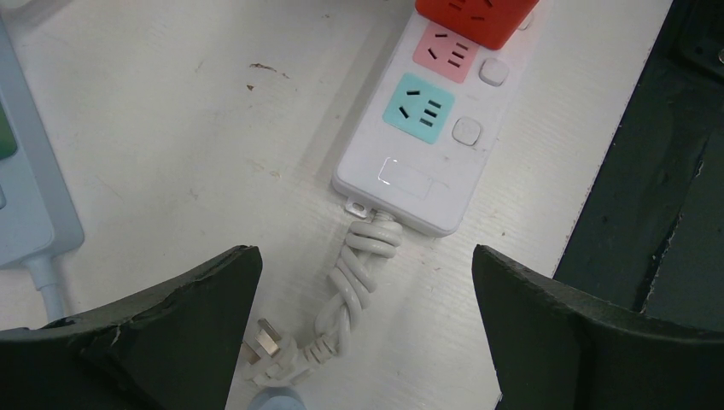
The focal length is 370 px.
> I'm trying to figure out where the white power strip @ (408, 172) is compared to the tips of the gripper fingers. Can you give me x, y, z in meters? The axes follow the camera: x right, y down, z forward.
[0.024, -0.038, 0.056]
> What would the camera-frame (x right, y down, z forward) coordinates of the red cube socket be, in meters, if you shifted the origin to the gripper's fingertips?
[0.066, -0.121, 0.050]
